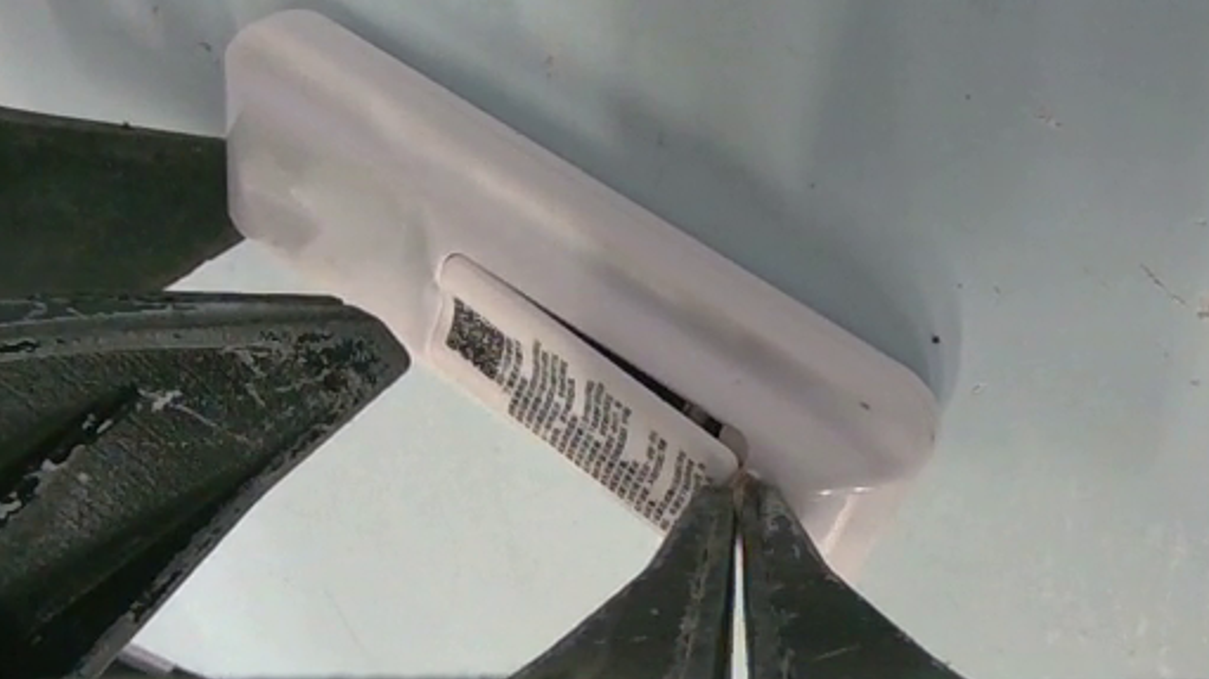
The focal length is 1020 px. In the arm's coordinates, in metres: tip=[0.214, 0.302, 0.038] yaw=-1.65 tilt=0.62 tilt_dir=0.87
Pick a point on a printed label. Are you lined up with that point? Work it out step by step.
Printed label: at (571, 401)
Spot straight below the gripper: (812, 432)
Error right in the picture ≈ -0.028 m
Error up in the picture ≈ 0.012 m
Picture right, in the arm's axes = (cos(yaw), sin(yaw)) = (cos(-1.65), sin(-1.65)) = (-0.079, -0.997)
Picture up, in the arm's axes = (-sin(yaw), cos(yaw)) = (0.997, -0.079)
Move = error right * picture right + error up * picture up = -0.028 * (-0.079, -0.997) + 0.012 * (0.997, -0.079) = (0.014, 0.027) m
Target = tip + move = (0.214, 0.302) + (0.014, 0.027) = (0.228, 0.329) m
Distance to move = sqrt(0.014^2 + 0.027^2) = 0.030 m
Lined up (within 0.02 m)? 0.030 >= 0.02, so no
